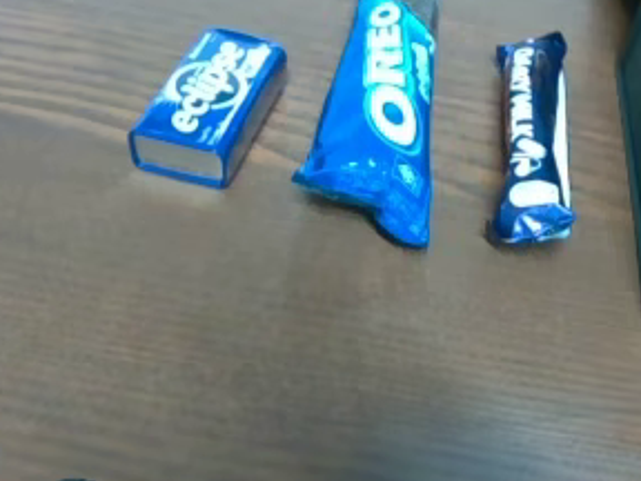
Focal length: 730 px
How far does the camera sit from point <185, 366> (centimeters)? Roughly 24.9 centimeters.
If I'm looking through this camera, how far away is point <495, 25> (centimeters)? Roughly 40.3 centimeters.
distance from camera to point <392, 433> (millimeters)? Roughly 234 millimeters.
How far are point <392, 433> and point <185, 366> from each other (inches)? Roughly 2.8 inches.
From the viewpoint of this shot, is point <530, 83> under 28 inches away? Yes.
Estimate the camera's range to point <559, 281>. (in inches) Roughly 11.0 inches.
